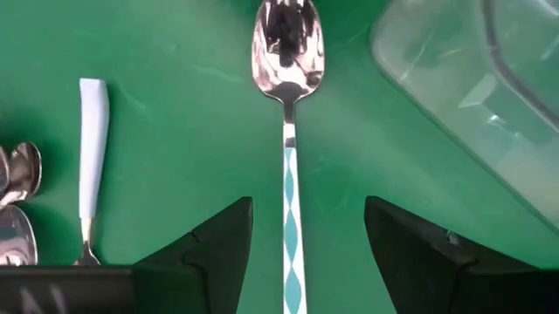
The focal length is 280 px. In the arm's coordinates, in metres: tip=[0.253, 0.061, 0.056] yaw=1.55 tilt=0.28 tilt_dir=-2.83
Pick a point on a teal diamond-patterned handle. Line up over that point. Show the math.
Teal diamond-patterned handle: at (288, 184)
Where the gripper would land: (308, 179)
Error right in the picture: about -0.011 m
Error up in the picture: about -0.001 m
Picture right, in the arm's axes = (cos(yaw), sin(yaw)) = (cos(1.55), sin(1.55)) = (0.021, 1.000)
Picture up, in the arm's axes = (-sin(yaw), cos(yaw)) = (-1.000, 0.021)
Move = error right * picture right + error up * picture up = -0.011 * (0.021, 1.000) + (-0.001) * (-1.000, 0.021) = (0.001, -0.011) m
New position = tip + move = (0.253, 0.061) + (0.001, -0.011) = (0.254, 0.050) m
Distance to move = sqrt(0.001^2 + (-0.011)^2) = 0.011 m
Lined up already (within 0.02 m)? 0.011 < 0.02, so yes
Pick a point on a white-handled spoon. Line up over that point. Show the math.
White-handled spoon: at (92, 148)
Where the gripper would land: (308, 179)
Error right in the picture: about -0.133 m
Error up in the picture: about 0.019 m
Picture right, in the arm's axes = (cos(yaw), sin(yaw)) = (cos(1.55), sin(1.55)) = (0.021, 1.000)
Picture up, in the arm's axes = (-sin(yaw), cos(yaw)) = (-1.000, 0.021)
Move = error right * picture right + error up * picture up = -0.133 * (0.021, 1.000) + 0.019 * (-1.000, 0.021) = (-0.022, -0.133) m
New position = tip + move = (0.253, 0.061) + (-0.022, -0.133) = (0.231, -0.072) m
Distance to move = sqrt((-0.022)^2 + (-0.133)^2) = 0.135 m
Lined up already (within 0.02 m)? 0.135 >= 0.02, so no
